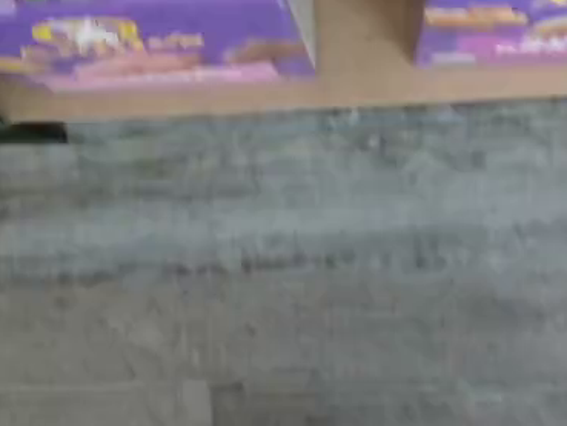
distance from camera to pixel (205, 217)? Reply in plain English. The picture puts pixel (205, 217) at a depth of 54 cm.
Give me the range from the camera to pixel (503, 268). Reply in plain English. The z-distance from the camera to pixel (503, 268) is 52 cm.
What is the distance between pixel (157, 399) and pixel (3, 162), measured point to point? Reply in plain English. The distance from pixel (157, 399) to pixel (3, 162) is 17 cm.
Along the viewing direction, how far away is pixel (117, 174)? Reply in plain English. Pixel (117, 174) is at a depth of 55 cm.
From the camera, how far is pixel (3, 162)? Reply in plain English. Measured from the camera, pixel (3, 162) is 56 cm away.
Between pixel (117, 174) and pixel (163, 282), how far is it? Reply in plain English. The Euclidean distance from pixel (163, 282) to pixel (117, 174) measures 7 cm.
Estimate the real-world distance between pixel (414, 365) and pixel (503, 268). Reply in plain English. The real-world distance between pixel (414, 365) and pixel (503, 268) is approximately 7 cm.
